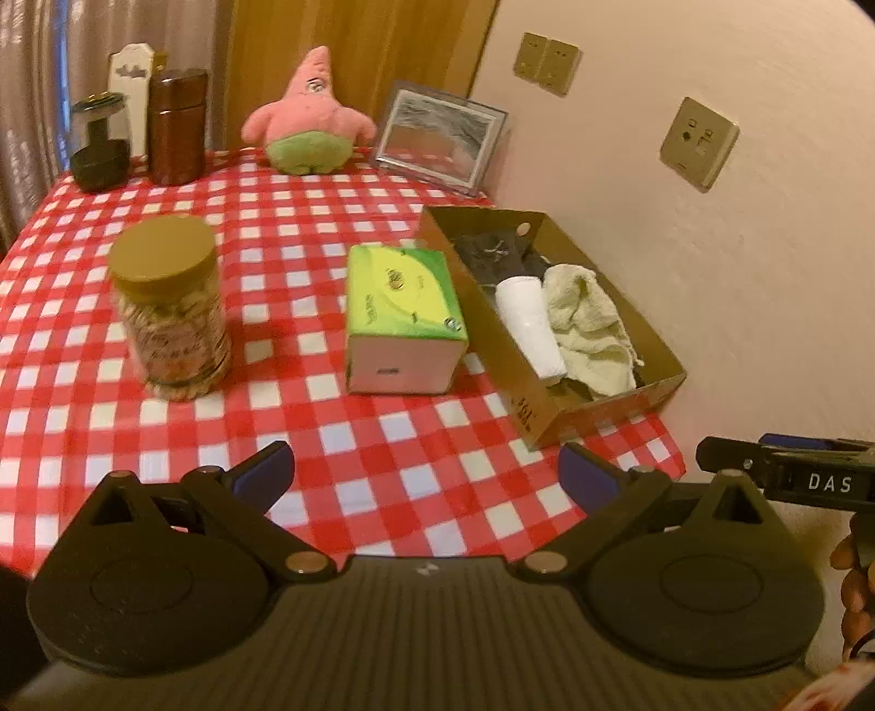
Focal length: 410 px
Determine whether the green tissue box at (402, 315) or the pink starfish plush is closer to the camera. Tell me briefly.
The closer one is the green tissue box.
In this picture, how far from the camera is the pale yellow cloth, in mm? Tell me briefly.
It's 423 millimeters away.
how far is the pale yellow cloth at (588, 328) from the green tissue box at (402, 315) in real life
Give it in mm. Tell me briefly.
roughly 216 millimeters
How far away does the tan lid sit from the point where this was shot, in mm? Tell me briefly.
About 253 millimeters.
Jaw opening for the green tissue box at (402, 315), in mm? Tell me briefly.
About 101 millimeters across.
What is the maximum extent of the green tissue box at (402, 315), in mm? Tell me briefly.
Around 153 millimeters long.
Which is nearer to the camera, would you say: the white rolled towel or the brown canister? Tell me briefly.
The white rolled towel is nearer the lens.
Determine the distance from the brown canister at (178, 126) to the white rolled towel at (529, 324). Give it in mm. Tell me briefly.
616 millimeters
